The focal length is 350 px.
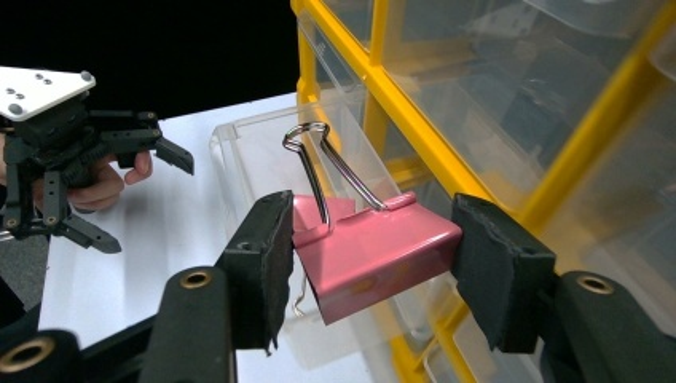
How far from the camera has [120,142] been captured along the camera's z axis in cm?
31.2

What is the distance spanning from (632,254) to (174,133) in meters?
0.508

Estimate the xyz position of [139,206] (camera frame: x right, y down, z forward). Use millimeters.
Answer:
(-231, 18, 402)

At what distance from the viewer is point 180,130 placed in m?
0.488

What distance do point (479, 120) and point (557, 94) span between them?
0.115 ft

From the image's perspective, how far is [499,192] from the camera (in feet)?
0.434

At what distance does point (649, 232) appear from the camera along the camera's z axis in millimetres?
87

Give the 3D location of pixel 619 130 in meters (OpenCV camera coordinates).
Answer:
(0.071, -0.016, 0.087)

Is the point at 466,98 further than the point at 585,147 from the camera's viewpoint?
Yes

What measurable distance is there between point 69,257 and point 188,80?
1.184 feet

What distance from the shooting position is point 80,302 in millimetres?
327

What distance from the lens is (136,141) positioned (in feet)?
1.045

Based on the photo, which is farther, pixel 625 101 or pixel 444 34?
pixel 444 34

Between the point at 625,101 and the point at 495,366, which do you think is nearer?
the point at 625,101

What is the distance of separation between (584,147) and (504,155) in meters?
0.034

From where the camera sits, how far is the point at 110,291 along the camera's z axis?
0.335m

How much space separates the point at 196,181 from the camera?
16.85 inches
